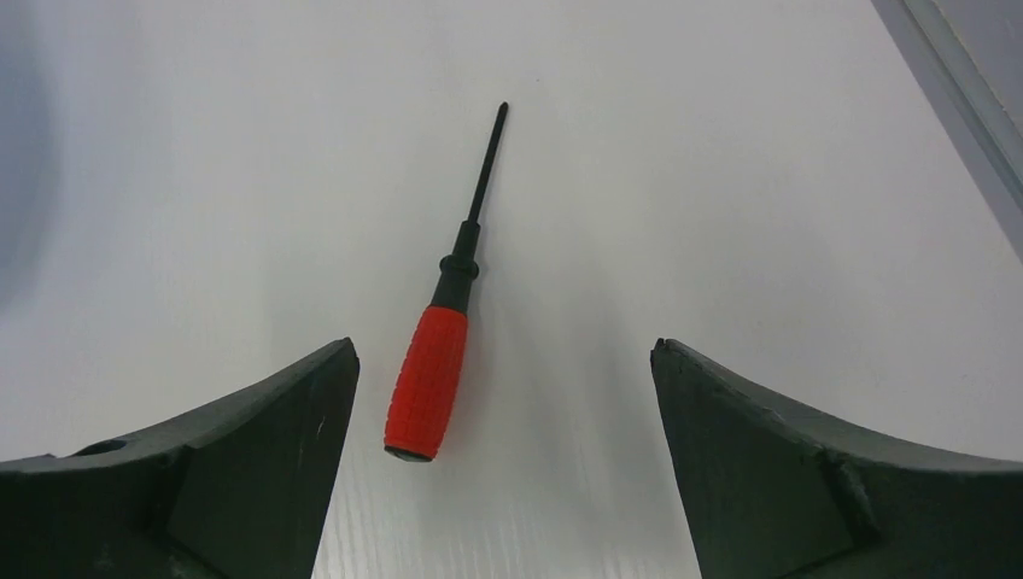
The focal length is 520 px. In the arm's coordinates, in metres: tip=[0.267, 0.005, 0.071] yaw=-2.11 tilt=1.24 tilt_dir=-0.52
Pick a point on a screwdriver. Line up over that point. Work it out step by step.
Screwdriver: at (425, 380)
Spot straight below the gripper: (511, 387)
Offset right in the image ≈ -0.030 m
Offset up in the image ≈ 0.000 m
Image right, in the arm's axes = (cos(yaw), sin(yaw)) = (cos(-2.11), sin(-2.11)) = (-0.513, -0.858)
Image up, in the arm's axes = (-sin(yaw), cos(yaw)) = (0.858, -0.513)
Move = offset right × image right + offset up × image up = -0.030 × (-0.513, -0.858) + 0.000 × (0.858, -0.513) = (0.015, 0.026) m
Target = tip + move = (0.267, 0.005) + (0.015, 0.026) = (0.282, 0.031) m
Length of the move = √(0.015² + 0.026²) = 0.030 m
Already lined up (within 0.02 m)? 0.030 ≥ 0.02, so no
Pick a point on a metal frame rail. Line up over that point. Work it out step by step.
Metal frame rail: at (954, 72)
Spot straight below the gripper: (511, 387)
Offset right in the image ≈ 0.212 m
Offset up in the image ≈ 0.148 m
Image right, in the arm's axes = (cos(yaw), sin(yaw)) = (cos(-2.11), sin(-2.11)) = (-0.513, -0.858)
Image up, in the arm's axes = (-sin(yaw), cos(yaw)) = (0.858, -0.513)
Move = offset right × image right + offset up × image up = 0.212 × (-0.513, -0.858) + 0.148 × (0.858, -0.513) = (0.018, -0.258) m
Target = tip + move = (0.267, 0.005) + (0.018, -0.258) = (0.285, -0.253) m
Length of the move = √(0.018² + (-0.258)²) = 0.259 m
Already lined up (within 0.02 m)? 0.259 ≥ 0.02, so no
